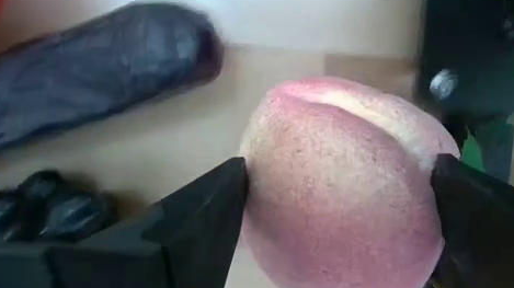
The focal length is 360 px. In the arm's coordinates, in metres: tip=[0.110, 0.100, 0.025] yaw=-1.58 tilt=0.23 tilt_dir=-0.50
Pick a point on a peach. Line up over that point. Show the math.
Peach: pixel (346, 186)
Going straight down, the gripper lands at: (336, 172)
Error right in the image ≈ 0.000 m
Error up in the image ≈ 0.001 m
Image right, in the arm's axes = (cos(yaw), sin(yaw)) = (cos(-1.58), sin(-1.58)) = (-0.009, -1.000)
Image up, in the arm's axes = (-sin(yaw), cos(yaw)) = (1.000, -0.009)
Move = error right × image right + error up × image up = 0.000 × (-0.009, -1.000) + 0.001 × (1.000, -0.009) = (0.001, 0.000) m
New position = tip + move = (0.110, 0.100) + (0.001, 0.000) = (0.111, 0.100) m
Distance to move = √(0.001² + 0.000²) = 0.001 m
Lined up before the move (within 0.02 m)? 0.001 < 0.02, so yes
